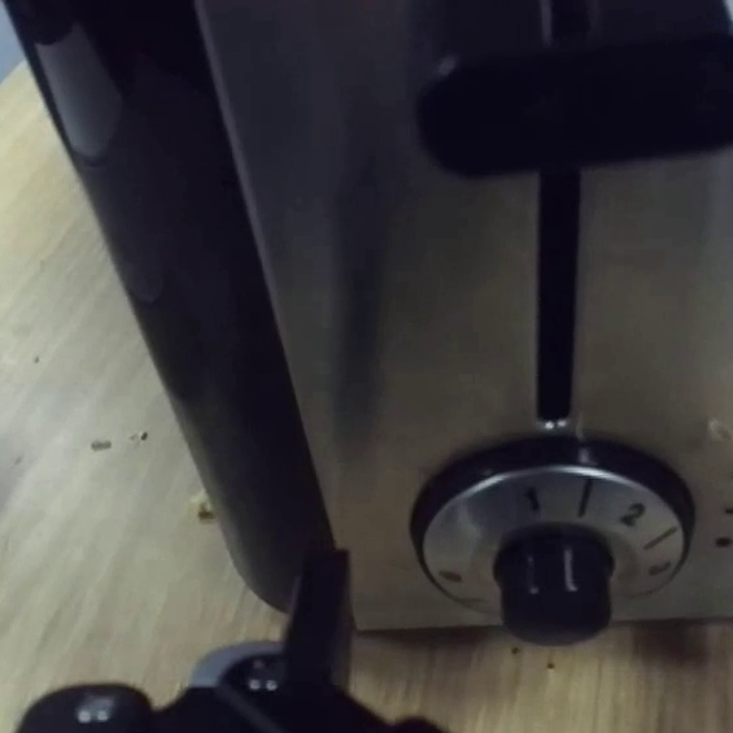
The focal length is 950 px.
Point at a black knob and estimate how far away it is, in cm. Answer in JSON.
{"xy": [557, 585], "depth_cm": 16.0}
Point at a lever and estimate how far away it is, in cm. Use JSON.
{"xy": [598, 103], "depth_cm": 10.6}
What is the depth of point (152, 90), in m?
0.112
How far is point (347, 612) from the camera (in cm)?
13.9
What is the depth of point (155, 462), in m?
0.255
